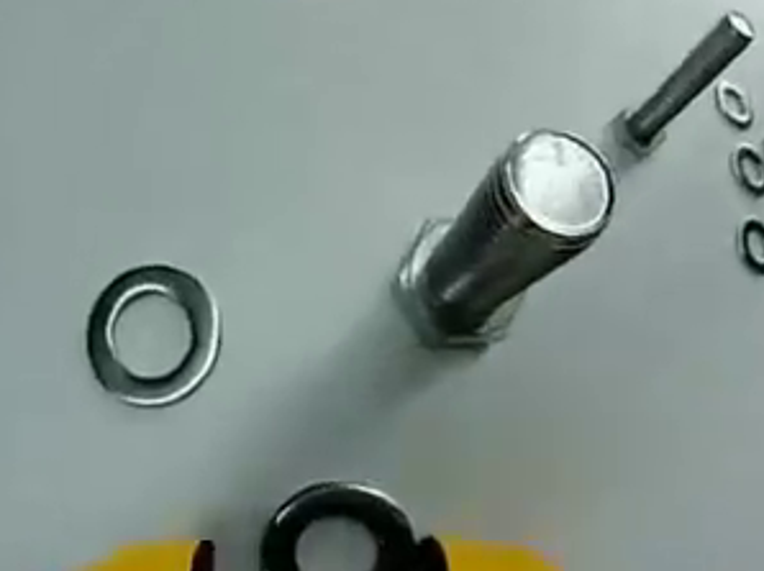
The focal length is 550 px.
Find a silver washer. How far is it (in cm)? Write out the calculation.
Position in the image: (155, 280)
Endpoints: (153, 267), (153, 405)
Span in the image = 405 - 267 = 138 px
True span ~ 3.6 cm
Depth = focal length * true span / span in the image = 550 * 3.6 / 138 = 14.3 cm
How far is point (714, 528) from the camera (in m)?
0.12
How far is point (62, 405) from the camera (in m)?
0.13
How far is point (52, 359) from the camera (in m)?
0.14
